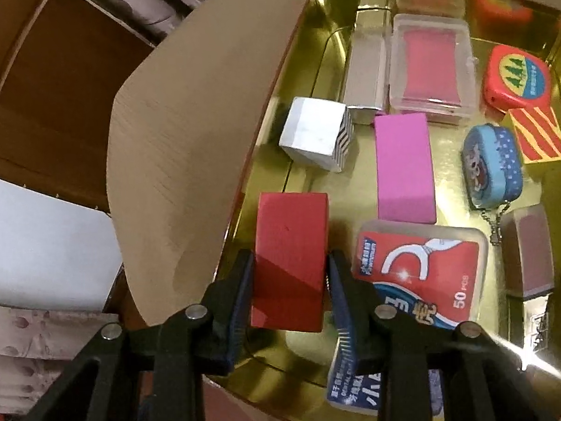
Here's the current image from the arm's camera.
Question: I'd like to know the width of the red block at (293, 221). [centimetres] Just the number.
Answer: 2.9

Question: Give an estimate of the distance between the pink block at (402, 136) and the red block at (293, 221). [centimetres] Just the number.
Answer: 7.0

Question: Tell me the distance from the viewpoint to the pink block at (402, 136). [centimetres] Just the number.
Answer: 13.9

